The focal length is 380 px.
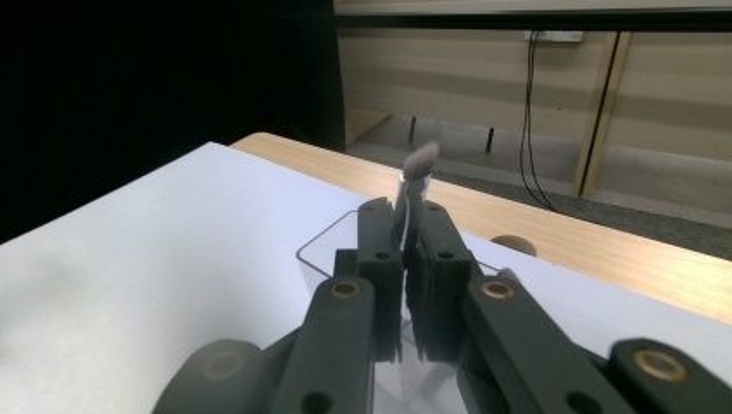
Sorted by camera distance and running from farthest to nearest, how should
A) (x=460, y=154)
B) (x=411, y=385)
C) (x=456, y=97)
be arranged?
(x=460, y=154), (x=456, y=97), (x=411, y=385)

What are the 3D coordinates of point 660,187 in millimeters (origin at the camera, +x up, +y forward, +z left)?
(77, 1421, -1133)

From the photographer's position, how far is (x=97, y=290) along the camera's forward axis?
1.294 ft

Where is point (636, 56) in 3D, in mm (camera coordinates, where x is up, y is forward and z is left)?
(449, 1101, -806)

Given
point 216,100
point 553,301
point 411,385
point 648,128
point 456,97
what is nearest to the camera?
point 411,385

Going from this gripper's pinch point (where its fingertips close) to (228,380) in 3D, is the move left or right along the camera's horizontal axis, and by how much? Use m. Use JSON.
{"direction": "left", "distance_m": 0.028}

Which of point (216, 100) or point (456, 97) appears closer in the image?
point (216, 100)

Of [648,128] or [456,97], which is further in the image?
[456,97]

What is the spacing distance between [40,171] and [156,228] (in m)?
0.825

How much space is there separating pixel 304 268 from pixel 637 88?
1323 millimetres

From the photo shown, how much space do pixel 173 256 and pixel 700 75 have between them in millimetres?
1383

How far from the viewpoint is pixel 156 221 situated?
48.6cm

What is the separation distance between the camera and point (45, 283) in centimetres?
41.6

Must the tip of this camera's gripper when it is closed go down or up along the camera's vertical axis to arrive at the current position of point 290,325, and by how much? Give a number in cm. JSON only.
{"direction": "down", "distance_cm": 9.5}

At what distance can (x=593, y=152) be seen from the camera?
1.322 metres

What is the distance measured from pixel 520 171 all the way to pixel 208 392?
68.48 inches

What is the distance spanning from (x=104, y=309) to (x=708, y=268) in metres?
0.578

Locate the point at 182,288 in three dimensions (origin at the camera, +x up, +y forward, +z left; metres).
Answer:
(-0.083, 0.380, 0.186)

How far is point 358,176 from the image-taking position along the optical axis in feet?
1.816

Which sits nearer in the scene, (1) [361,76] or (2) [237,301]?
(2) [237,301]

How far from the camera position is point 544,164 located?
1529 millimetres

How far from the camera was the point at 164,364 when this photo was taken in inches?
12.22

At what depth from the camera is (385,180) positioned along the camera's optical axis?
535mm

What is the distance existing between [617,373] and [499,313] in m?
0.018

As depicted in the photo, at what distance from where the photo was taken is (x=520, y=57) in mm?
1275

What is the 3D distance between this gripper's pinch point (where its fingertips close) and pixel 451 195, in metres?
0.385

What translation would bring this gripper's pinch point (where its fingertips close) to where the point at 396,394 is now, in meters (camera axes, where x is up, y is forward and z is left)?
(-0.120, 0.143, -0.013)
